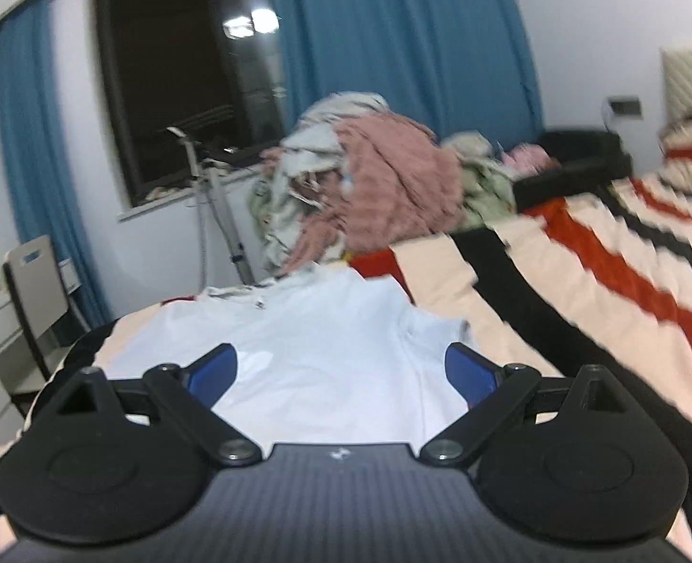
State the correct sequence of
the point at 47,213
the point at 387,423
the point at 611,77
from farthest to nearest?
the point at 47,213, the point at 611,77, the point at 387,423

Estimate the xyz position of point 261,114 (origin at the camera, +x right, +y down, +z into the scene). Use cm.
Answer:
(-44.4, -87.5, 168.2)

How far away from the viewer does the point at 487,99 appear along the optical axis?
163.8 centimetres

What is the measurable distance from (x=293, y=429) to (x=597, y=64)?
1.892m

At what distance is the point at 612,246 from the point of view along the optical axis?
1.701 feet

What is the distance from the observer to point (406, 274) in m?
0.619

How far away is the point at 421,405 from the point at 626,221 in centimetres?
62.0

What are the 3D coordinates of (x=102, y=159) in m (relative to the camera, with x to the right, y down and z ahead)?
(-1.304, -0.633, 1.478)

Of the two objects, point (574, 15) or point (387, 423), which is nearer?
point (387, 423)

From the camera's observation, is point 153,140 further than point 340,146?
Yes

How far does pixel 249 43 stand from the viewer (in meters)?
1.521

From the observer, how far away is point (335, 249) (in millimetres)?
1265

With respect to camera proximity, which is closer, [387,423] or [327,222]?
[387,423]

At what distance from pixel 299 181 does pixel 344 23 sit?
941 millimetres

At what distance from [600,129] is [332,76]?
1.343 meters

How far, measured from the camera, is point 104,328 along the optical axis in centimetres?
64.2

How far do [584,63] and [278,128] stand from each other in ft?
5.450

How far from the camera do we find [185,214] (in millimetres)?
1640

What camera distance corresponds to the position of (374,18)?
4.651ft

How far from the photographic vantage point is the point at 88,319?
158.7 centimetres

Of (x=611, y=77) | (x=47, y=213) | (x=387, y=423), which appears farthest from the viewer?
(x=47, y=213)

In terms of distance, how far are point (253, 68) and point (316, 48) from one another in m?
0.387

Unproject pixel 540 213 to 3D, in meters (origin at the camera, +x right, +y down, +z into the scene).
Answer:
(0.428, -0.144, 0.681)
